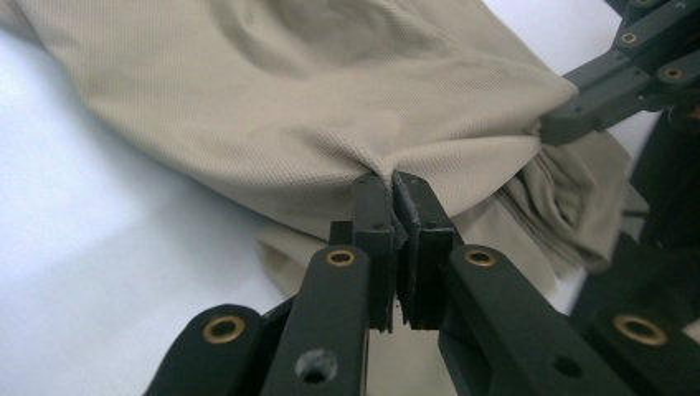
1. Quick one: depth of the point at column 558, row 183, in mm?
~238 millimetres
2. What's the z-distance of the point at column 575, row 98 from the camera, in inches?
~5.8 inches
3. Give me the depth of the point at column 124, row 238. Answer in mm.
~140 millimetres
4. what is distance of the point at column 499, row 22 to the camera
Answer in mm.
~295 millimetres
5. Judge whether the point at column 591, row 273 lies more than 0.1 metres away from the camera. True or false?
true
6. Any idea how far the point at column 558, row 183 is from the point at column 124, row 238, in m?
~0.249 metres
